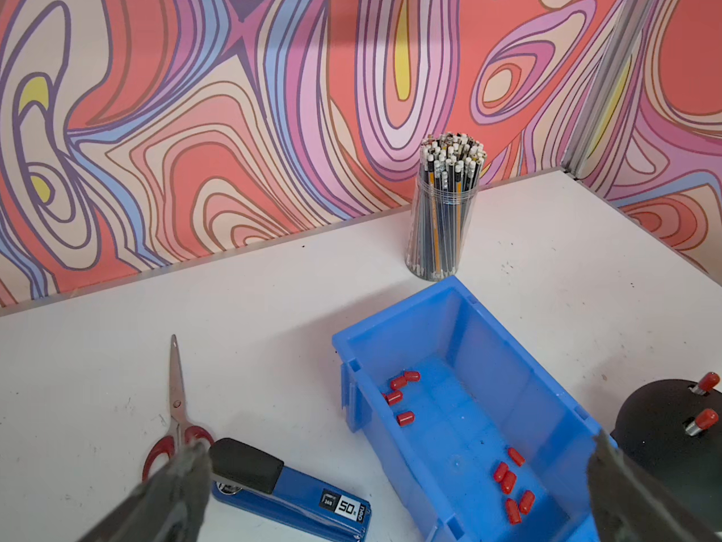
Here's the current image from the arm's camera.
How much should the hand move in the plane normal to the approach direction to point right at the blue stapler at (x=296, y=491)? Left 8.3 centimeters, then down 23.0 centimeters
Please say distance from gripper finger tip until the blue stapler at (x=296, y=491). About 28.0 centimeters
